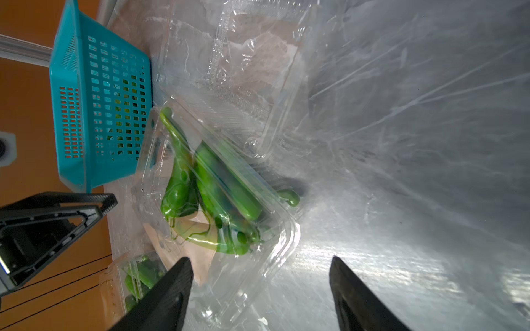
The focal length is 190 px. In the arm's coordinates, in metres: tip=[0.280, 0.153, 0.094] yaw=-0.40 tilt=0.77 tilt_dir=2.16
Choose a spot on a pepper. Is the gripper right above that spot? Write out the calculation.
Pepper: at (179, 200)
Going straight down, the gripper lands at: (321, 219)
Gap right in the picture ≈ -0.133 m
Gap up in the picture ≈ 0.004 m
Picture right, in the arm's axes = (cos(yaw), sin(yaw)) = (cos(-0.40), sin(-0.40)) = (0.921, -0.389)
Picture up, in the arm's axes = (-sin(yaw), cos(yaw)) = (0.389, 0.921)
Move = gap right × picture right + gap up × picture up = -0.133 × (0.921, -0.389) + 0.004 × (0.389, 0.921) = (-0.121, 0.055) m
New position = tip + move = (0.280, 0.153) + (-0.121, 0.055) = (0.159, 0.208) m
Distance to move = √((-0.121)² + 0.055²) = 0.133 m
Lined up (within 0.02 m)? 0.133 ≥ 0.02, so no
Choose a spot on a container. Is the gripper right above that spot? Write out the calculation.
Container: at (238, 47)
Going straight down, the gripper lands at: (321, 219)
Gap right in the picture ≈ -0.097 m
Gap up in the picture ≈ 0.161 m
Picture right, in the arm's axes = (cos(yaw), sin(yaw)) = (cos(-0.40), sin(-0.40)) = (0.921, -0.389)
Picture up, in the arm's axes = (-sin(yaw), cos(yaw)) = (0.389, 0.921)
Move = gap right × picture right + gap up × picture up = -0.097 × (0.921, -0.389) + 0.161 × (0.389, 0.921) = (-0.027, 0.186) m
New position = tip + move = (0.280, 0.153) + (-0.027, 0.186) = (0.253, 0.339) m
Distance to move = √((-0.027)² + 0.186²) = 0.188 m
Lined up (within 0.02 m)? 0.188 ≥ 0.02, so no
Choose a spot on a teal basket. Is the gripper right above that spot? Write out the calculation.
Teal basket: at (100, 69)
Going straight down, the gripper lands at: (321, 219)
Gap right in the picture ≈ -0.299 m
Gap up in the picture ≈ 0.162 m
Picture right, in the arm's axes = (cos(yaw), sin(yaw)) = (cos(-0.40), sin(-0.40)) = (0.921, -0.389)
Picture up, in the arm's axes = (-sin(yaw), cos(yaw)) = (0.389, 0.921)
Move = gap right × picture right + gap up × picture up = -0.299 × (0.921, -0.389) + 0.162 × (0.389, 0.921) = (-0.212, 0.266) m
New position = tip + move = (0.280, 0.153) + (-0.212, 0.266) = (0.068, 0.419) m
Distance to move = √((-0.212)² + 0.266²) = 0.340 m
Lined up (within 0.02 m)? 0.340 ≥ 0.02, so no
